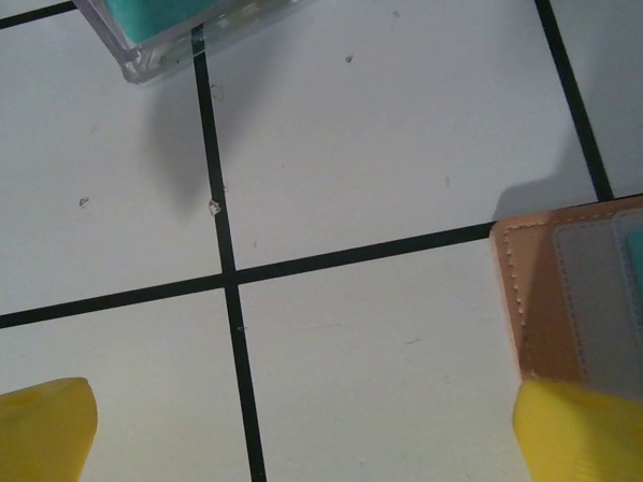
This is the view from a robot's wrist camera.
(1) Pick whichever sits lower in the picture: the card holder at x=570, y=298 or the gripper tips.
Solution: The gripper tips are lower in the picture.
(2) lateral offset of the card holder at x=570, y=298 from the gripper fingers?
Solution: That's 0.07 m right.
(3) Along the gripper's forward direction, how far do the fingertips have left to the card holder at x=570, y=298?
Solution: Roughly 0.02 m.
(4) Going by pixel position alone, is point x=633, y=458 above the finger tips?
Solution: No.
